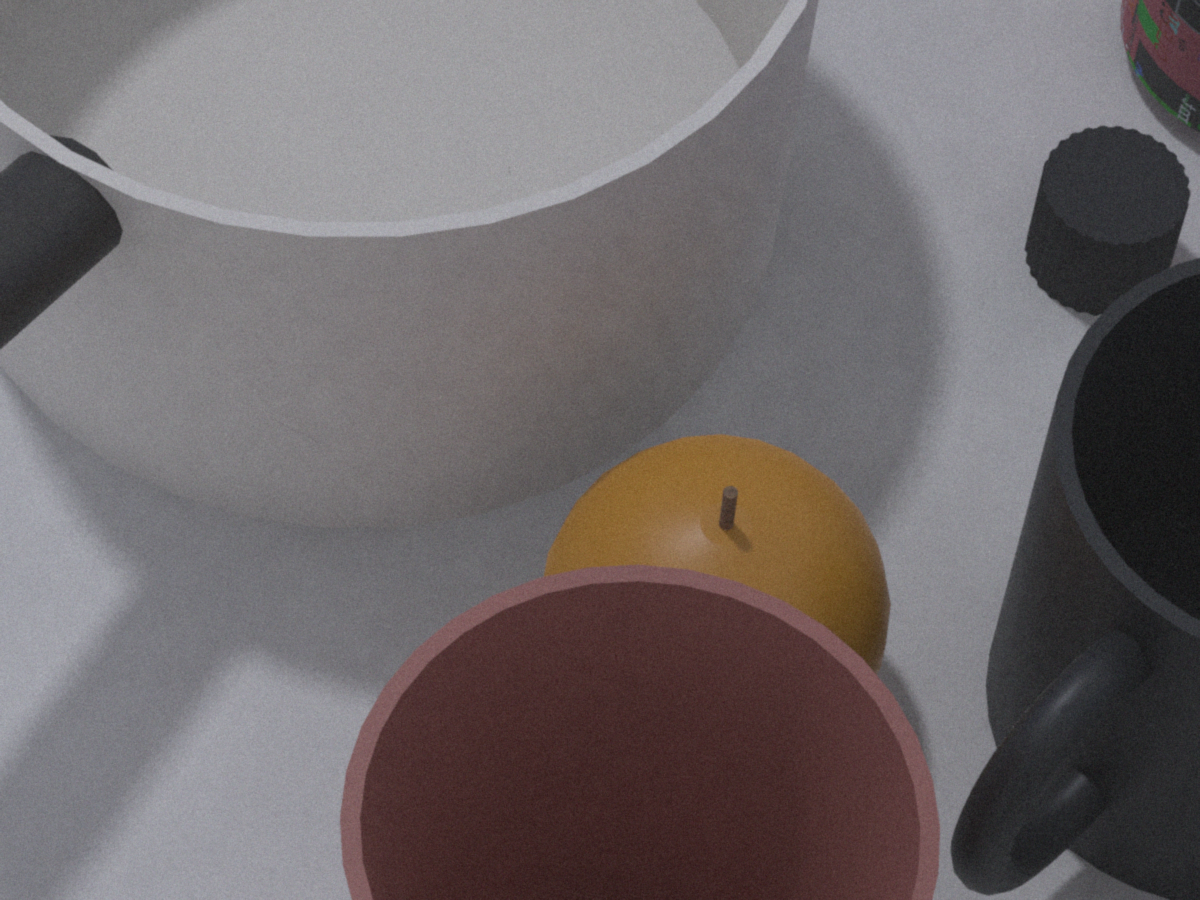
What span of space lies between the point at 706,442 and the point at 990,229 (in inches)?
4.54

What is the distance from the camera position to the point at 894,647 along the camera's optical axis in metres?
0.680

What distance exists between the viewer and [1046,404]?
711mm

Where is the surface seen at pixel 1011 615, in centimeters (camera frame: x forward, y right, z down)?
(64.7, 7.2, 2.9)

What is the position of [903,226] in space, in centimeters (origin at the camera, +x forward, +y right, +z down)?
(73.2, 6.0, -4.4)

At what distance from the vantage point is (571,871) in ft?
2.080

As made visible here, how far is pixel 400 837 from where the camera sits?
58.1 cm

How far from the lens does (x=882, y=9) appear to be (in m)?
0.762

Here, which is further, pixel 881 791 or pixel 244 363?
pixel 244 363

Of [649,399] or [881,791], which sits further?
[649,399]

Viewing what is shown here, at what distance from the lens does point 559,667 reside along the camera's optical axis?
0.590 meters

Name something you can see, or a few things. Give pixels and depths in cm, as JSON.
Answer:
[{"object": "mug", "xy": [1104, 620], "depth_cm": 60.2}]

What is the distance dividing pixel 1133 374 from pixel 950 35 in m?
0.139

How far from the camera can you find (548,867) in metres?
0.631

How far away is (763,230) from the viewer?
2.274 ft

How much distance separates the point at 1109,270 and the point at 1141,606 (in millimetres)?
135

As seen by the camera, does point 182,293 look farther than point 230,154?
No

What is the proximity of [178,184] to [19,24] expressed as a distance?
5.2 cm
